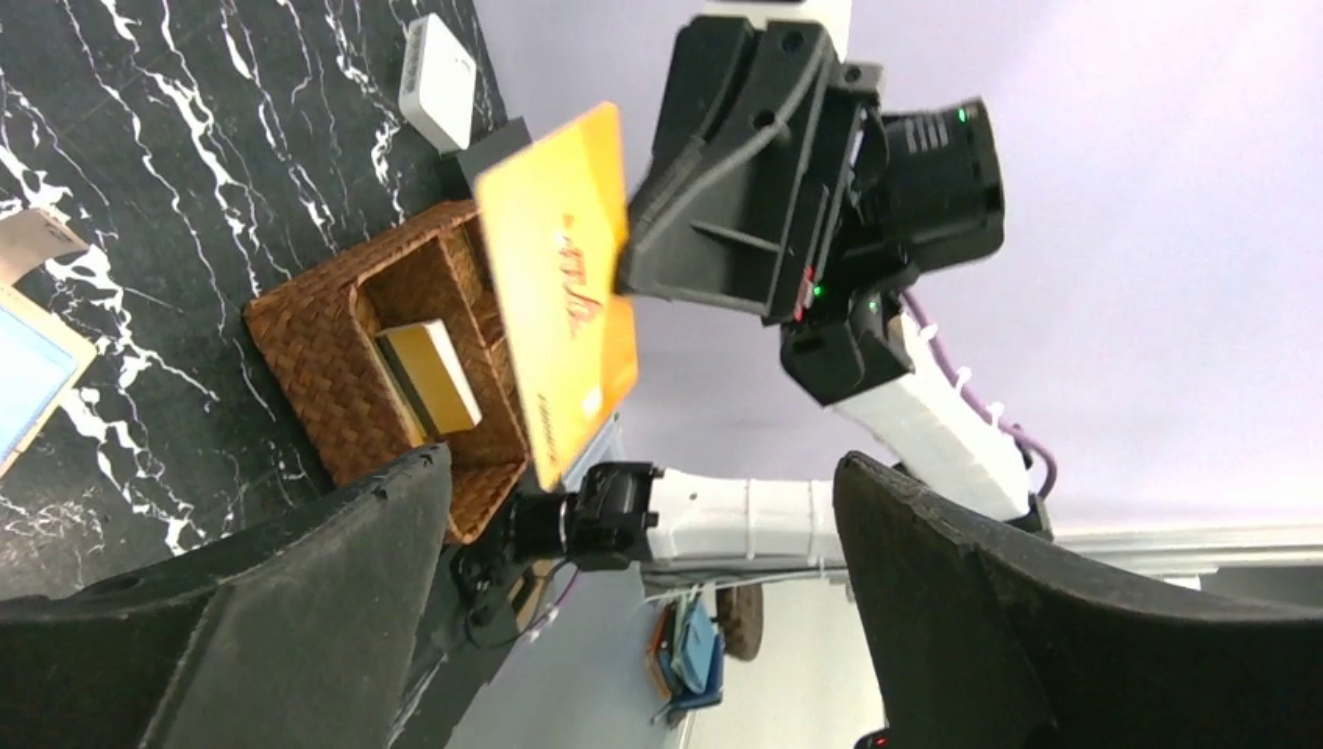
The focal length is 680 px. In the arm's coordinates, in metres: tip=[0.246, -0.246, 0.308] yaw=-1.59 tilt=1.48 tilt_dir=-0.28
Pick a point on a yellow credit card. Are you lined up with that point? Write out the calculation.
Yellow credit card: pixel (548, 194)
Where the gripper would land if it went straight down: left of the image
Offset right in the image ≈ -0.031 m (as if seen from straight overhead; perspective puts the point's pixel right of the landing spot)
Offset up in the image ≈ 0.051 m
Image right, in the arm's axes = (cos(yaw), sin(yaw)) = (cos(-1.59), sin(-1.59)) = (-0.019, -1.000)
Image up, in the arm's axes = (-sin(yaw), cos(yaw)) = (1.000, -0.019)
Move = offset right * image right + offset up * image up = -0.031 * (-0.019, -1.000) + 0.051 * (1.000, -0.019) = (0.052, 0.030) m
Target = tip + move = (0.246, -0.246) + (0.052, 0.030) = (0.298, -0.216) m
Distance to move = sqrt(0.052^2 + 0.030^2) = 0.060 m
Lined up (within 0.02 m)? 0.060 >= 0.02, so no
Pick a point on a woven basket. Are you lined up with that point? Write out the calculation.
Woven basket: pixel (411, 276)
Where the gripper would land if it went straight down: left of the image
Offset right in the image ≈ 0.191 m
Offset up in the image ≈ 0.218 m
Image right, in the arm's axes = (cos(yaw), sin(yaw)) = (cos(-1.59), sin(-1.59)) = (-0.019, -1.000)
Image up, in the arm's axes = (-sin(yaw), cos(yaw)) = (1.000, -0.019)
Move = offset right * image right + offset up * image up = 0.191 * (-0.019, -1.000) + 0.218 * (1.000, -0.019) = (0.214, -0.195) m
Target = tip + move = (0.246, -0.246) + (0.214, -0.195) = (0.460, -0.441) m
Distance to move = sqrt(0.214^2 + (-0.195)^2) = 0.290 m
Lined up (within 0.02 m)? 0.290 >= 0.02, so no
